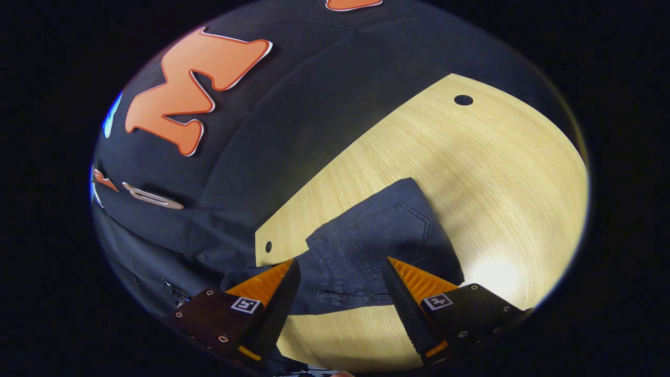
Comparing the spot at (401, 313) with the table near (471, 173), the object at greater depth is the table near (471, 173).
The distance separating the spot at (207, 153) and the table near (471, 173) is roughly 605 mm.
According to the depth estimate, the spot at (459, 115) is 296 mm from the camera.
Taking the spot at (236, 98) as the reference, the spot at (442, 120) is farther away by 77 mm.
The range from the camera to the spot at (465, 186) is 242 mm.
